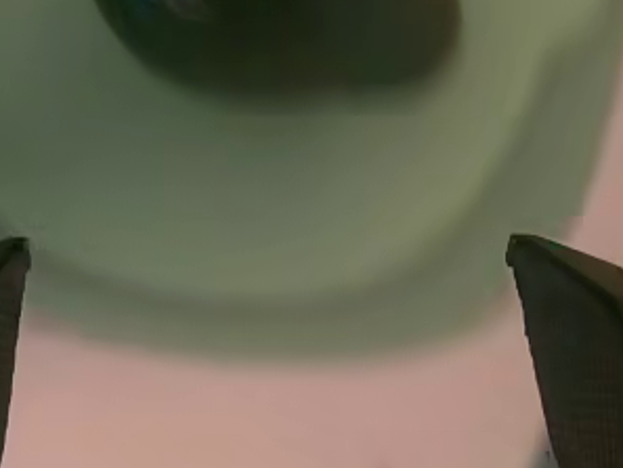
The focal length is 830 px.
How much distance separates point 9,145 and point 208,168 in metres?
0.05

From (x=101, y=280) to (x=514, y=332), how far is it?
0.12 meters

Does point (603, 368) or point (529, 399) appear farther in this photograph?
point (529, 399)

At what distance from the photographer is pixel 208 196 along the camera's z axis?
203 mm

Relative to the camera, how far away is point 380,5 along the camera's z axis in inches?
8.27

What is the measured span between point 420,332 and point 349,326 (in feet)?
0.07

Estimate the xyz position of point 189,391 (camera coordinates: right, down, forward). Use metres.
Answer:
(-0.032, 0.041, 0.212)

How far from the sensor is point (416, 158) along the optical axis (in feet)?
0.72

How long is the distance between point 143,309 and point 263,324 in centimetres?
3.2

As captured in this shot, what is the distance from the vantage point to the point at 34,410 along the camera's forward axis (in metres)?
0.20

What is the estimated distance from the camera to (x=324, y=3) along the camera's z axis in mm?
206

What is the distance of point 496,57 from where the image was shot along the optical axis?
222 millimetres

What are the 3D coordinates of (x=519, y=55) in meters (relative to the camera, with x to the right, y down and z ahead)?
(0.054, -0.047, 0.224)

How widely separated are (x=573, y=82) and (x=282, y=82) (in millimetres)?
81

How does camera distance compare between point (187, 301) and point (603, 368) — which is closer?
point (603, 368)

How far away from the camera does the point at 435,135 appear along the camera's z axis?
0.22 m

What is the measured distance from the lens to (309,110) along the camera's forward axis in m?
0.21

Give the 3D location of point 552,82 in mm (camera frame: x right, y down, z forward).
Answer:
(63, -40, 229)

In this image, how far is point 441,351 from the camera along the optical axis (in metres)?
0.23

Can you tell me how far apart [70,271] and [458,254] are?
0.338 ft
